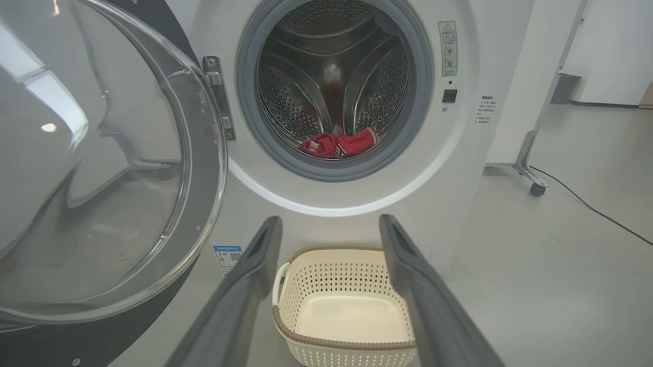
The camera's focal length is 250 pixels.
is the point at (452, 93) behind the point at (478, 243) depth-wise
no
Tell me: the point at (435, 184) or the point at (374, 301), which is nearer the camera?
the point at (435, 184)
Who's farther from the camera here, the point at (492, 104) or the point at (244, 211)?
the point at (244, 211)
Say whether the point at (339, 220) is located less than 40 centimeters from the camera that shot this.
no
